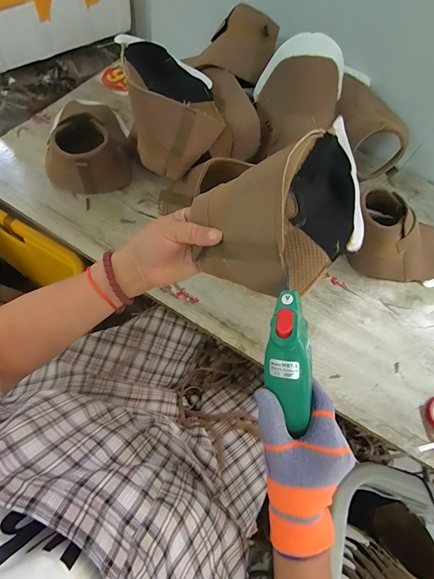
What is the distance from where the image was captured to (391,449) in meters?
0.996

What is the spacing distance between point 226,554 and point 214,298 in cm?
34.4

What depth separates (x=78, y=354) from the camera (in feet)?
1.622

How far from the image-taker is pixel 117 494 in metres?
0.224

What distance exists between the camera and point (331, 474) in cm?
26.7

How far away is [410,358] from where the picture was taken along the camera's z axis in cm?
54.9

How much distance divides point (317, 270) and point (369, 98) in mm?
515

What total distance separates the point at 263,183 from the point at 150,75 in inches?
15.45

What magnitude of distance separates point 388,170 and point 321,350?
380mm

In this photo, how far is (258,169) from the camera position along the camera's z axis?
0.990 ft

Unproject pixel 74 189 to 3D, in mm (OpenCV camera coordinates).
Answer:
(-277, -194, 597)

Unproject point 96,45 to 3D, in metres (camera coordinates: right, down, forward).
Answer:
(-0.322, -0.651, 0.814)

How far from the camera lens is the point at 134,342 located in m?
0.512

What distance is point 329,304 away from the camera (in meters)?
0.576

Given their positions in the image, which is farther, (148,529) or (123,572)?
(148,529)

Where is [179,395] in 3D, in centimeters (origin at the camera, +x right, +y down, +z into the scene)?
(-6.5, 18.2, 53.9)

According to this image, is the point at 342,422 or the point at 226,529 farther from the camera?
the point at 342,422

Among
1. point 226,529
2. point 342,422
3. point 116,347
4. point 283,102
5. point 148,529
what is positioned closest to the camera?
point 148,529

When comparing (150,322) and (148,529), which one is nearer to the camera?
(148,529)

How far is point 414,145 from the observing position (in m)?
0.722

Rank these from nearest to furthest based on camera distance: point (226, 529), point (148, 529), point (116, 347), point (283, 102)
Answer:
point (148, 529), point (226, 529), point (116, 347), point (283, 102)

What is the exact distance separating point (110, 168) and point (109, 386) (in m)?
0.387

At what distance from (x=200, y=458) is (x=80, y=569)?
11.86 inches
